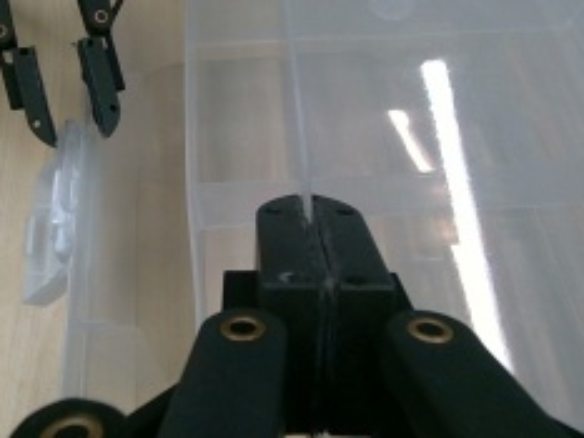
The camera is separated from the surface at (3, 116) by 0.34 metres.
In the real scene, the surface at (434, 334) and the surface at (189, 334) are separated by 0.23 metres, point to point.
The camera sees the surface at (457, 411) at a depth of 0.06 metres.
The surface at (36, 26) sits 0.38 metres from the camera.
